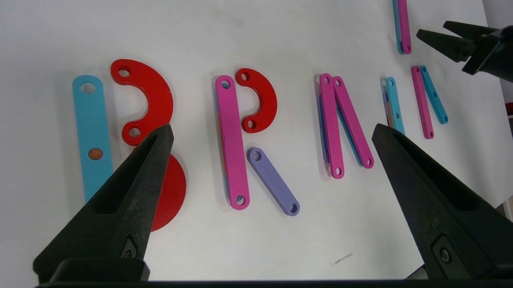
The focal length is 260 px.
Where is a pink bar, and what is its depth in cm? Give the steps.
Location: (227, 96)
Opposite edges: (224, 75), (240, 209)
Size in the image = sqrt((240 - 224)^2 + (209 - 75)^2) = 135 px
Actual size: about 13.1 cm
Depth = focal length * actual size / size in the image = 260 * 13.1 / 135 = 25.2 cm
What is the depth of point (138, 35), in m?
0.23
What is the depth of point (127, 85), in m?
0.22
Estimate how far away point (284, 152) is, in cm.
29.2
